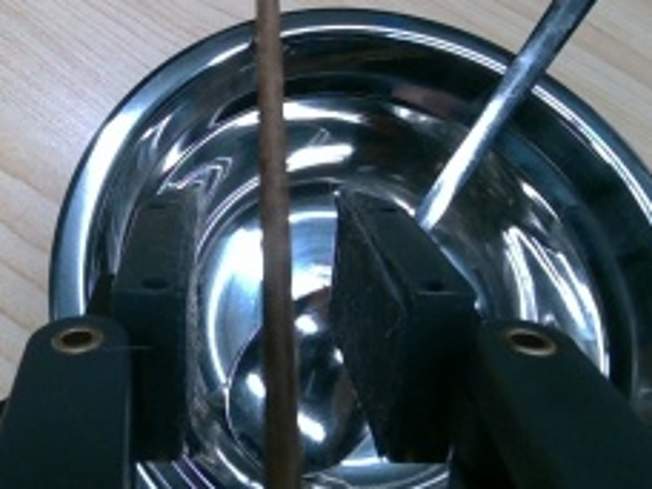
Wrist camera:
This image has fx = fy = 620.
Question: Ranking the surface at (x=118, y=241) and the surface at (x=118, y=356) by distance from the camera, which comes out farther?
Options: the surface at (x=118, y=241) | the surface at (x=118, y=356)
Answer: the surface at (x=118, y=241)

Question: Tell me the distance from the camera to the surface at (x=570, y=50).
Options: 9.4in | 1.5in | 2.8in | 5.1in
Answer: 9.4in

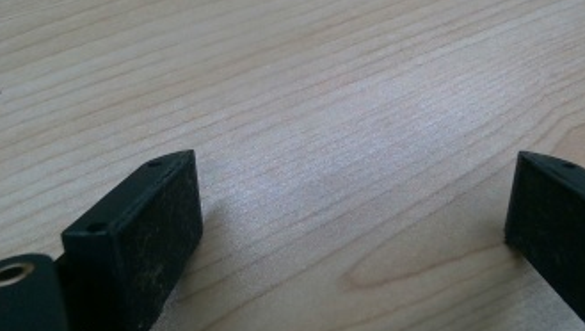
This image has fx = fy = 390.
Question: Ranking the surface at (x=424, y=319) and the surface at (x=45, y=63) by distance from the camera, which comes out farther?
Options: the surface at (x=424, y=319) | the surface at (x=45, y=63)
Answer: the surface at (x=45, y=63)

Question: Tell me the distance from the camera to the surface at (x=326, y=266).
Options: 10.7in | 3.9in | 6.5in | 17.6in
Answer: 3.9in

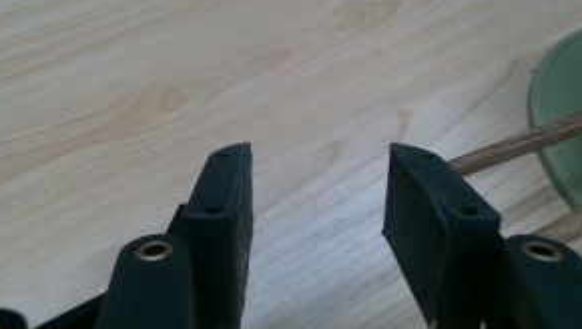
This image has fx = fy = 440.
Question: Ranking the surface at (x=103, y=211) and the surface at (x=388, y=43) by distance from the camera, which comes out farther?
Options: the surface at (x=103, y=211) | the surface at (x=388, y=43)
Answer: the surface at (x=388, y=43)

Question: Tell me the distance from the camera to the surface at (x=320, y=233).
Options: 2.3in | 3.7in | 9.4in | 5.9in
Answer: 5.9in

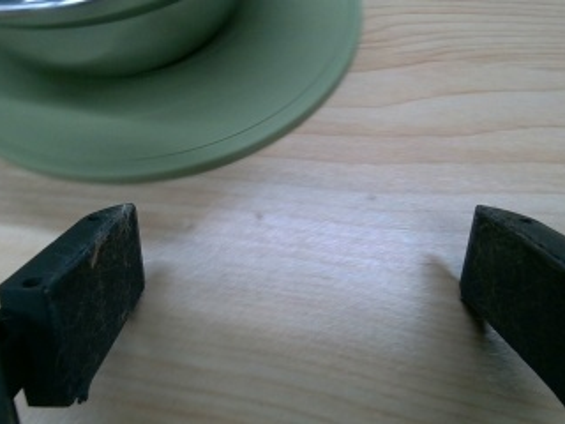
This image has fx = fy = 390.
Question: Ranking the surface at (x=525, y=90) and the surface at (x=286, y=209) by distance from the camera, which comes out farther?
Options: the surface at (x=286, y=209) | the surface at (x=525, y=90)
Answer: the surface at (x=525, y=90)

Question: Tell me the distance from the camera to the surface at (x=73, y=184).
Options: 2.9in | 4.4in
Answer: 4.4in

